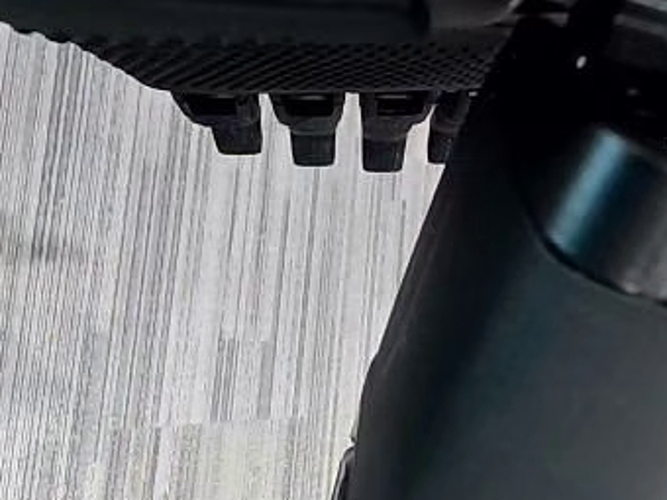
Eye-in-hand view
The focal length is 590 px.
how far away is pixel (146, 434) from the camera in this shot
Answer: Roughly 71.4 centimetres.
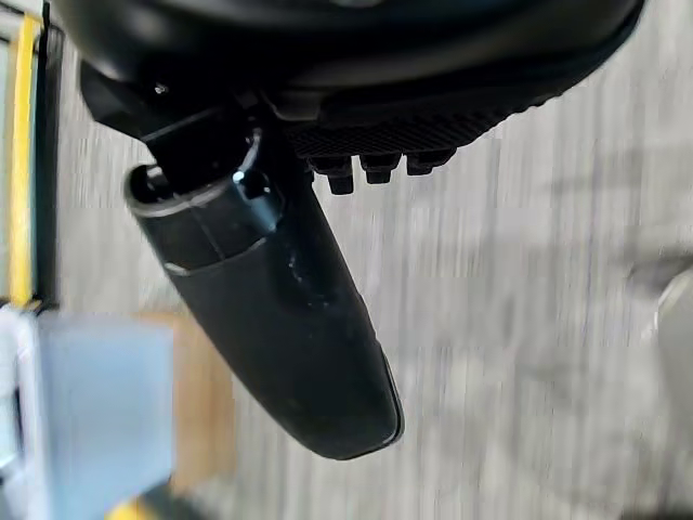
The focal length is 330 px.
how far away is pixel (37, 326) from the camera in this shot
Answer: Roughly 67.8 centimetres.
